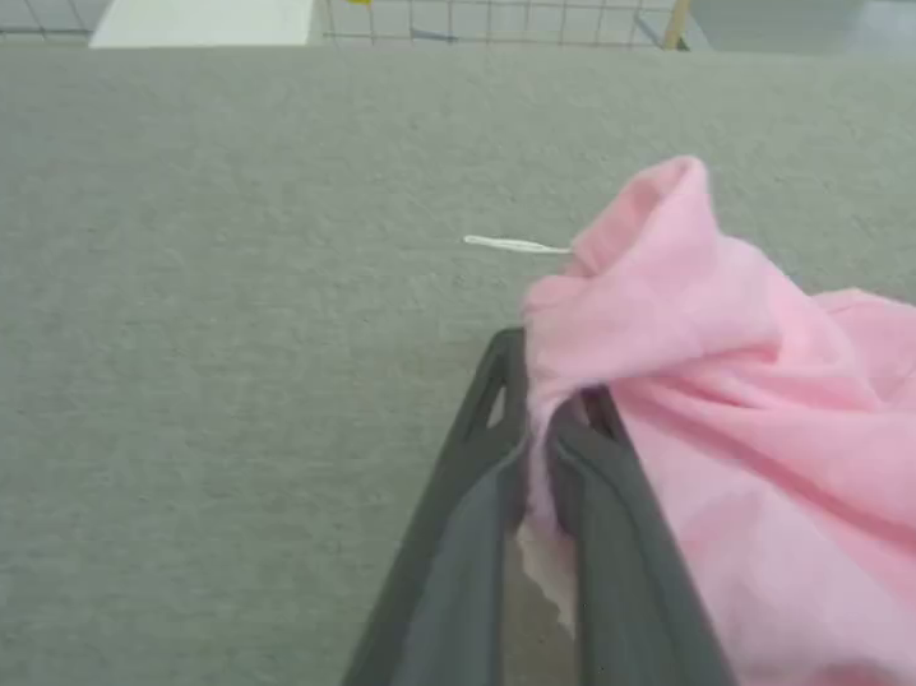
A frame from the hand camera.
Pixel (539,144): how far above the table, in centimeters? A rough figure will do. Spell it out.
zero centimetres
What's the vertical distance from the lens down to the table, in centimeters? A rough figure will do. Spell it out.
sixteen centimetres
